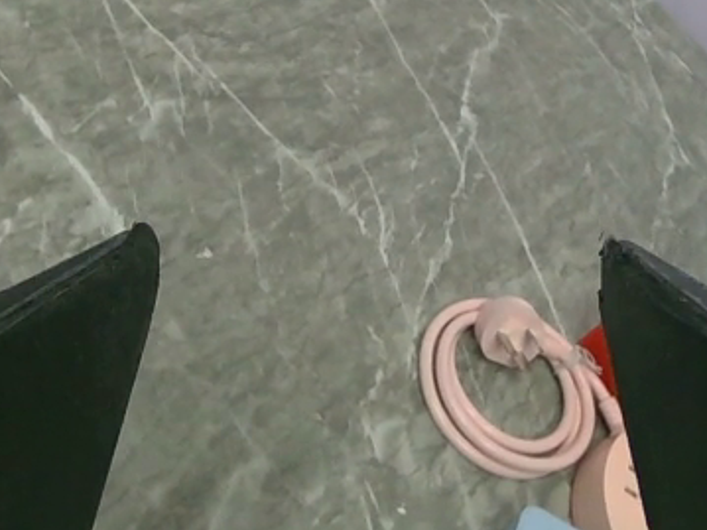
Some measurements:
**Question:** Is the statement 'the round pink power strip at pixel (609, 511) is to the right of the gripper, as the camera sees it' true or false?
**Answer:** True

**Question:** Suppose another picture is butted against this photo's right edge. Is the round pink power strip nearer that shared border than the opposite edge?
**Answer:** Yes

